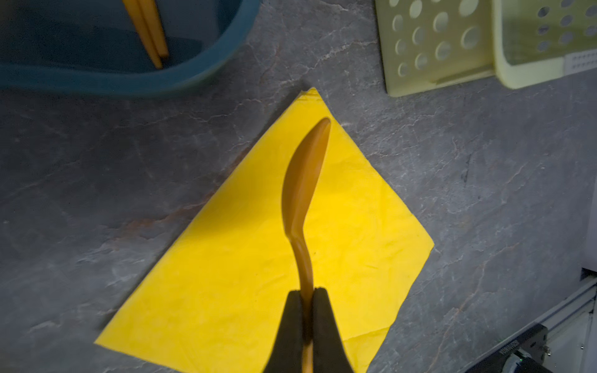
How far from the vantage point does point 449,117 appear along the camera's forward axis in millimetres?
212

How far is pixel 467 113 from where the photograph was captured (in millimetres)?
221

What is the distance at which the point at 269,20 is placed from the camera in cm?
14.0

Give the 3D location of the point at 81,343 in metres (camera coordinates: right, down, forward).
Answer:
(-0.131, 0.089, 0.124)

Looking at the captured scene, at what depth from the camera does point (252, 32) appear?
137mm

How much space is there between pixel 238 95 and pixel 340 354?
5.41 inches

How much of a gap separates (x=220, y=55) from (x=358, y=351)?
239mm

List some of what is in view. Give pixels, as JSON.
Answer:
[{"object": "spoon", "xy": [305, 180]}]

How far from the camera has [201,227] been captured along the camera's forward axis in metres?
0.138

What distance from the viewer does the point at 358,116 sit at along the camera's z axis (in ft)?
0.570

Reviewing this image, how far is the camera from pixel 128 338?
131 mm

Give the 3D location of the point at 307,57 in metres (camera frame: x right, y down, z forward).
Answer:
(0.004, -0.085, 0.152)

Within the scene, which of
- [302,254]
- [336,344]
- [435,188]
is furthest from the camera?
[435,188]

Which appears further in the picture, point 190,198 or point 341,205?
point 341,205

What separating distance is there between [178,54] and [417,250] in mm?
249

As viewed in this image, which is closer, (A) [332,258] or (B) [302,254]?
(B) [302,254]

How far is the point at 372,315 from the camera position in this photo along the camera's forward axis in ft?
0.654

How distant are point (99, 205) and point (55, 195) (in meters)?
0.019
